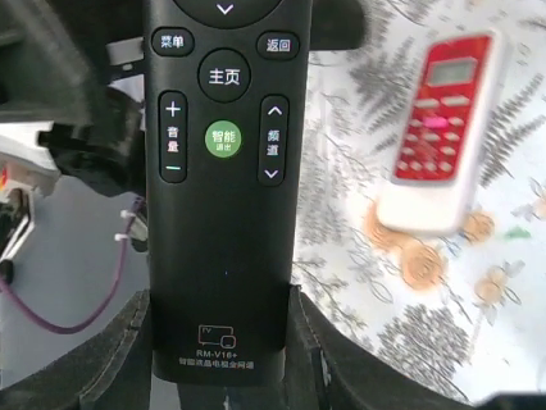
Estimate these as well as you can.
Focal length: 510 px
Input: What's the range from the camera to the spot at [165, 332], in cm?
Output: 13.1 cm
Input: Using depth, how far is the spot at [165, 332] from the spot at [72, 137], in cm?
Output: 32.5 cm
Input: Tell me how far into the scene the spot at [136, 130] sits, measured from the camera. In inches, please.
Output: 17.5 in
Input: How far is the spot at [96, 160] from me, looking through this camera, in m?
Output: 0.418 m
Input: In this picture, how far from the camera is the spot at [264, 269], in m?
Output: 0.129 m
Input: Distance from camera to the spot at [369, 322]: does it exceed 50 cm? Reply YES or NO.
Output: NO
